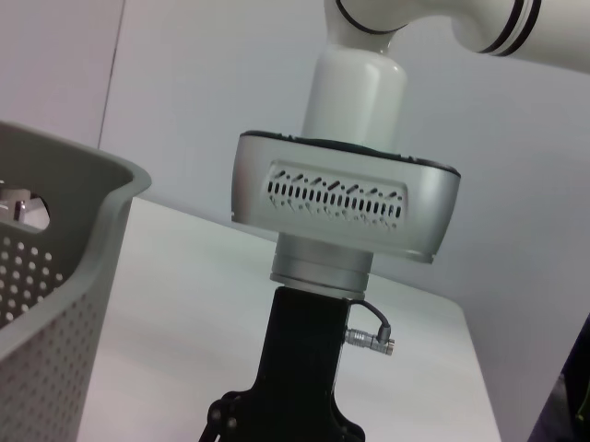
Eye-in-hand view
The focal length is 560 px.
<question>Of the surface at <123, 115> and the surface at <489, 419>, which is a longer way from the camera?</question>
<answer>The surface at <123, 115>, it's more distant.</answer>
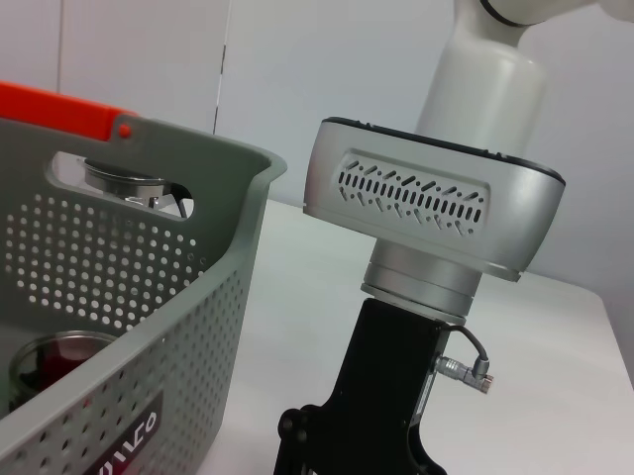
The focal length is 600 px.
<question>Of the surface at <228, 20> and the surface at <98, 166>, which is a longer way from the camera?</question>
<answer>The surface at <228, 20>, it's more distant.</answer>
